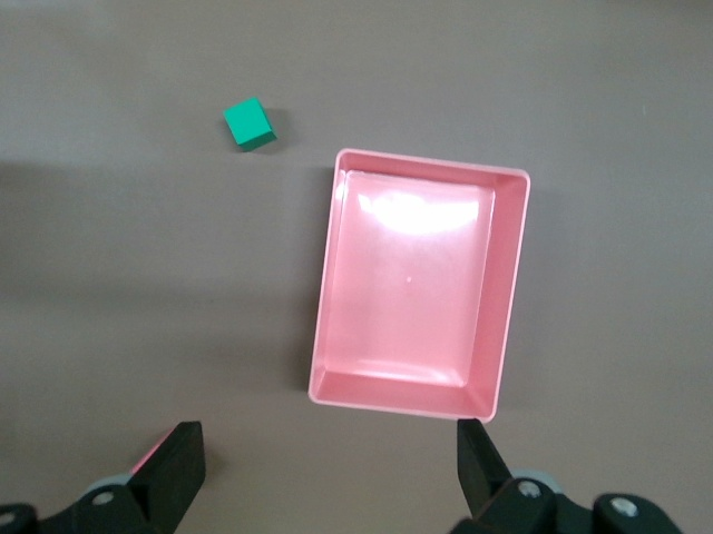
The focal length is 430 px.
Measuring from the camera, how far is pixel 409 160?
0.535m

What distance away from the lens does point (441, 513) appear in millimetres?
669

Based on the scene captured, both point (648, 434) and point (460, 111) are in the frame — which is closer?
point (460, 111)

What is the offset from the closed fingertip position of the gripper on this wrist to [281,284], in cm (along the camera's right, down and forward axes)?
(-10.3, -3.7, 47.1)

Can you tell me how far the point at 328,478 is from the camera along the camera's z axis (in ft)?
2.174

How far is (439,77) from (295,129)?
0.714ft

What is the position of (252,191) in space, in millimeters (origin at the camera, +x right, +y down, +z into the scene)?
(-154, -111, 623)

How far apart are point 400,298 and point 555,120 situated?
0.341 meters

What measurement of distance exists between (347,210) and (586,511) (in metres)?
0.547

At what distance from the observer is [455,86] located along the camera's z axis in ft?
2.007

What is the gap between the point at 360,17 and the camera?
60.2cm

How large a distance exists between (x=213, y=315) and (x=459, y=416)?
1.234ft

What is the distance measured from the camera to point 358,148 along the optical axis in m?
0.618

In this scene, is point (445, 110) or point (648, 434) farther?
point (648, 434)

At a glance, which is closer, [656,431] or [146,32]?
[146,32]

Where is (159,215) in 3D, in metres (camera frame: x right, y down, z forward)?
(-0.290, -0.078, 0.625)

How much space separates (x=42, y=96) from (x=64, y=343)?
0.359 m

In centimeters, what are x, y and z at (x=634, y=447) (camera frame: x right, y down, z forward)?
(42.7, 27.8, 66.1)

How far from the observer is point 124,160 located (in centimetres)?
61.7

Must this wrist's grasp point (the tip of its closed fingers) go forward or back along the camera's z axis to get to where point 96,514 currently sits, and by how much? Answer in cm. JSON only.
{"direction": "back", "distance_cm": 6.7}

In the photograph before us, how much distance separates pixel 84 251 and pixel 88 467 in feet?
1.096

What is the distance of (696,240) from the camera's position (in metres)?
0.633

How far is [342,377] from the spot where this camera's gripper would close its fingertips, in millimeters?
478

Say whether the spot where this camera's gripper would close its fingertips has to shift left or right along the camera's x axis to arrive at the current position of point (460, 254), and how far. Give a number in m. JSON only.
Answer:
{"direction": "right", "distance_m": 0.160}

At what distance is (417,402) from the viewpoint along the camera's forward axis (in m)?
0.581
